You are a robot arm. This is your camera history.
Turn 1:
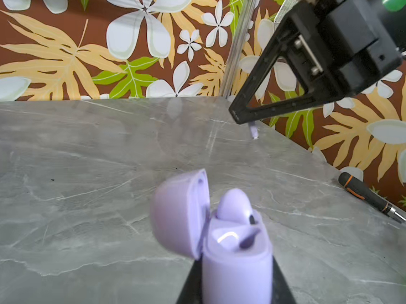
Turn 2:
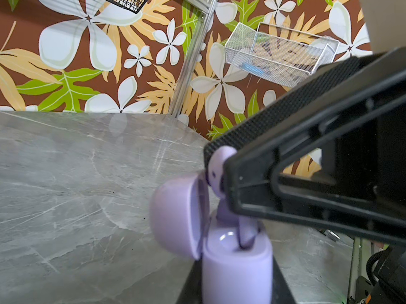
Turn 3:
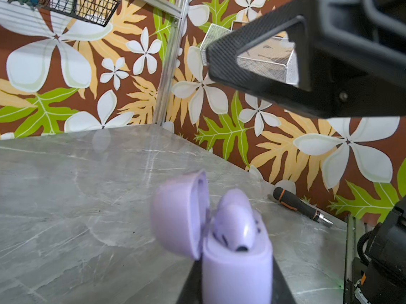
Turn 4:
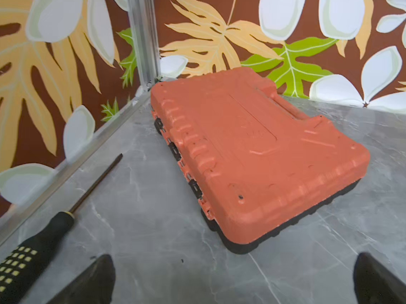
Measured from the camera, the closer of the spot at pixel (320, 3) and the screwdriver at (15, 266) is the screwdriver at (15, 266).
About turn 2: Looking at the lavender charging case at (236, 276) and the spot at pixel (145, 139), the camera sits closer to the lavender charging case at (236, 276).
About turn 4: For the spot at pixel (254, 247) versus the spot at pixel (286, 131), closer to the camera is the spot at pixel (254, 247).
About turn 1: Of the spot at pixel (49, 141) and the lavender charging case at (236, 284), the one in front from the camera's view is the lavender charging case at (236, 284).
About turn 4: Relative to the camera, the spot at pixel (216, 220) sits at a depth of 23 cm.
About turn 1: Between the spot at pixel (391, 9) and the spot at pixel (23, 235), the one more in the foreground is the spot at pixel (391, 9).
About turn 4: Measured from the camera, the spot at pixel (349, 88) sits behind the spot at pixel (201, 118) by 15 cm.
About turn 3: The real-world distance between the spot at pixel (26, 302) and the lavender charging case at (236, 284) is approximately 32 cm.
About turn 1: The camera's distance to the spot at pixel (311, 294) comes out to 31 cm.
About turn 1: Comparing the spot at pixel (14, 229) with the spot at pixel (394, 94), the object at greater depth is the spot at pixel (394, 94).
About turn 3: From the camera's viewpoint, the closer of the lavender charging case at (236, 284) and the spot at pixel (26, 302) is the lavender charging case at (236, 284).
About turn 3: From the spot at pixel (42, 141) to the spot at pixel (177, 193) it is 63 cm.
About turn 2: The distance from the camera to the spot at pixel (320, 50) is 63 cm.
